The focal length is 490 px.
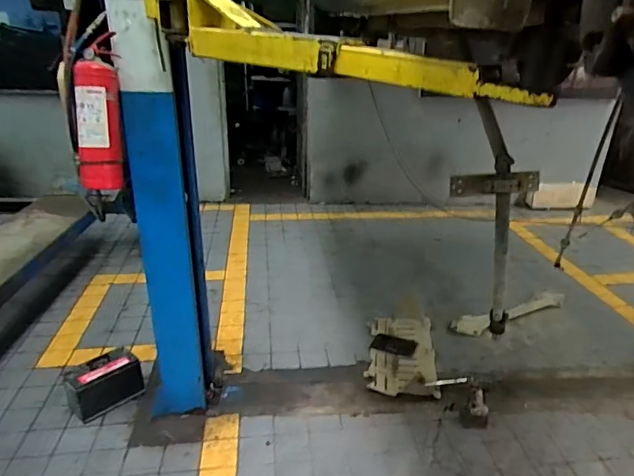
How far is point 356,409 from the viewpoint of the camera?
233.7cm

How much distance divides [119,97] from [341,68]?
92.5cm

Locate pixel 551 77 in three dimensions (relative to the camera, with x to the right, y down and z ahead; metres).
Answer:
(0.405, -0.277, 0.832)

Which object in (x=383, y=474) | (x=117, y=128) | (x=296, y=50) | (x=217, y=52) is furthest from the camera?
(x=383, y=474)

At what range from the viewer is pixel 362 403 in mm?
2376

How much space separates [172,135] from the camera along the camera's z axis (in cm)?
184.6

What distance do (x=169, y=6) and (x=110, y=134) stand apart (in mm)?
455

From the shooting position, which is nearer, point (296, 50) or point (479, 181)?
point (296, 50)

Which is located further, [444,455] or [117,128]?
[444,455]

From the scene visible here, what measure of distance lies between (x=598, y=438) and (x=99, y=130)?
2.467 metres

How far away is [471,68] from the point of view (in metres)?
0.886

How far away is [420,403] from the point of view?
2363 millimetres

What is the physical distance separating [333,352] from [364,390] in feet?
1.170

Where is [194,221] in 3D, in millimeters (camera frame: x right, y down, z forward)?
(-521, -67, 2106)

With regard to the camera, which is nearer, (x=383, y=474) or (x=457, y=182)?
(x=383, y=474)

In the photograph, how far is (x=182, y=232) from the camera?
196.6 cm

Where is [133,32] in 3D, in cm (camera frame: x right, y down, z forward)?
(-60.8, -68.6, 168.6)

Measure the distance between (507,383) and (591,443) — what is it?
449mm

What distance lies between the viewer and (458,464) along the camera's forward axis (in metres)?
2.063

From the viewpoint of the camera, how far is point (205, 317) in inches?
91.71

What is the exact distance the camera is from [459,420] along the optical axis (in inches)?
89.23

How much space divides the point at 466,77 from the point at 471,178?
1.375 m

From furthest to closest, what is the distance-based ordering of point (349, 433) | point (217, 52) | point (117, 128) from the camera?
point (349, 433)
point (117, 128)
point (217, 52)
